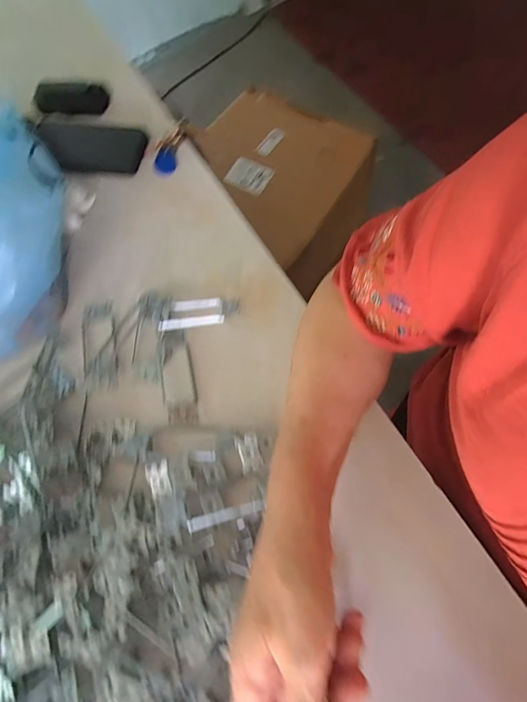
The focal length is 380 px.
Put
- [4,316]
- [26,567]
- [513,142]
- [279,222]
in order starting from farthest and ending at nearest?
[279,222] > [4,316] > [26,567] > [513,142]

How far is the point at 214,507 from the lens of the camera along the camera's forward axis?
1.131ft

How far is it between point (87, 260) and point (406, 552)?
476 millimetres

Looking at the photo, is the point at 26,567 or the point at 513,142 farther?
the point at 26,567

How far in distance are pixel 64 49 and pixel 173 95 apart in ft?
3.31

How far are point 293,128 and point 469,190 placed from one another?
34.54 inches

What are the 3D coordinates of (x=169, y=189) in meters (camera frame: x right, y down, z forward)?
(-0.123, -0.211, 0.492)

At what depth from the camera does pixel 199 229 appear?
0.48 meters

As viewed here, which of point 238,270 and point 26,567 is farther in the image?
point 238,270

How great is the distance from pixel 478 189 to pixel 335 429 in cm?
18.5

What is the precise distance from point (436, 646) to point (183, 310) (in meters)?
0.40

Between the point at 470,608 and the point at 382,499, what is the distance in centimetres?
11.0

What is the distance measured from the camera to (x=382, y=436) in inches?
14.28

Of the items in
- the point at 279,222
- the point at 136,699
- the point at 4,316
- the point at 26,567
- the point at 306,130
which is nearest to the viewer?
the point at 136,699

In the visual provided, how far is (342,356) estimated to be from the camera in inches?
12.55

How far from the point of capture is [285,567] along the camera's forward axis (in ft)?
0.75

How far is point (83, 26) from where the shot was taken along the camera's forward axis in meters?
0.72

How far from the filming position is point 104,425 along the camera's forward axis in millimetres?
402

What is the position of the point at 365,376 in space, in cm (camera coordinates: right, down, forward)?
(8.9, 2.2, 32.7)

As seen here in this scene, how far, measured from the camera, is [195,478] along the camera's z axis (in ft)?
1.16

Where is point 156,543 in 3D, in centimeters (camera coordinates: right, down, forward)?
(-9.4, 16.9, 33.0)

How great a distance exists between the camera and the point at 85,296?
0.45 m

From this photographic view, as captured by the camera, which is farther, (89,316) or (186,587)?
(89,316)
